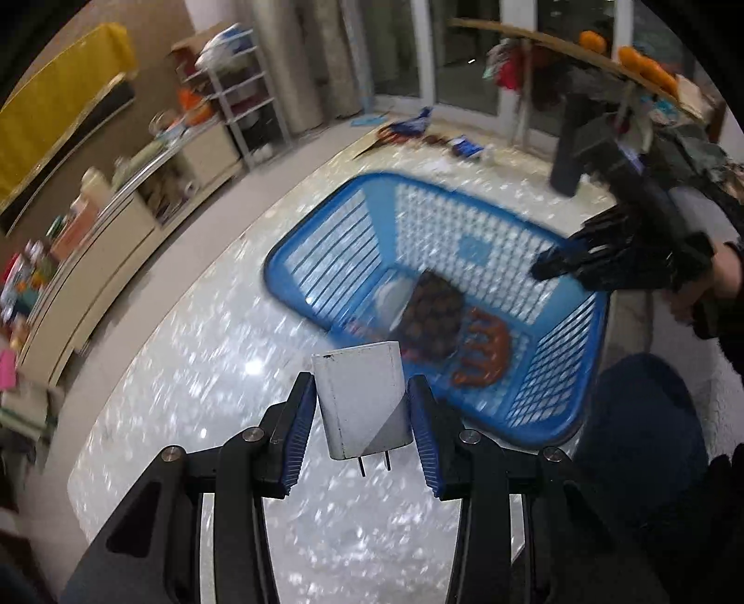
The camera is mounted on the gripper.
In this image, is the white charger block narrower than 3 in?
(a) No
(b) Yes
b

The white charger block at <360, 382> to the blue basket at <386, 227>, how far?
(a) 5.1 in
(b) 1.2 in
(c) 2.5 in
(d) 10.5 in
d

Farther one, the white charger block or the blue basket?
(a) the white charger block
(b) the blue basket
b

